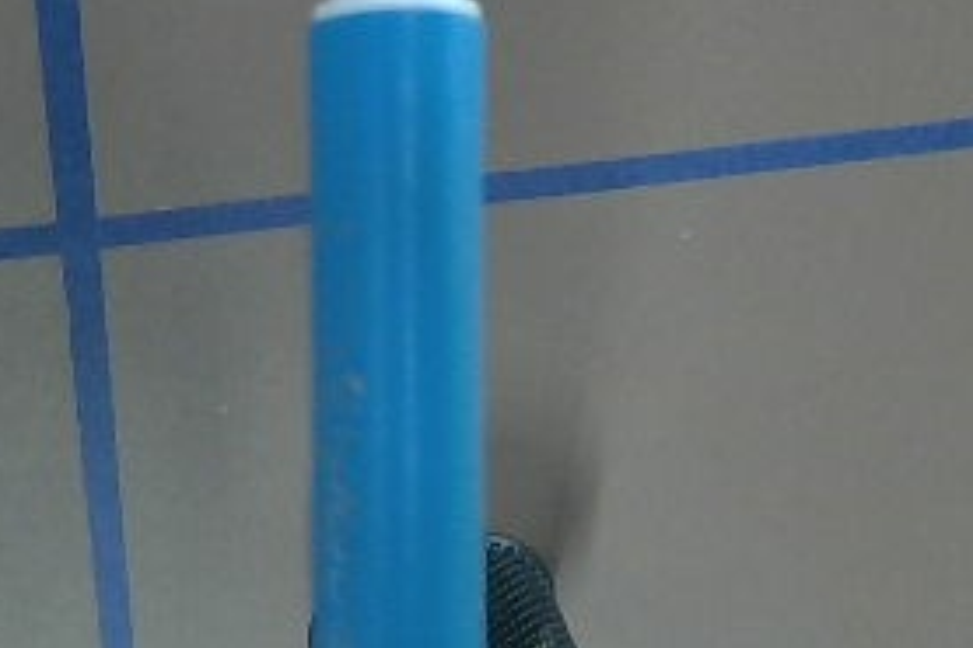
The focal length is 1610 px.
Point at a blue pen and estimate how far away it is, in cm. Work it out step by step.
Location: (400, 26)
Edge pixels: (316, 539), (481, 539)
Apparent size = 481 - 316 = 165 px
True size ≈ 1.3 cm
Depth = focal length × true size / apparent size = 1610 × 1.3 / 165 = 12.7 cm
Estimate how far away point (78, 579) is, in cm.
48.3
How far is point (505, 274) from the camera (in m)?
0.441
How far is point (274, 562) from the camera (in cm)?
49.5
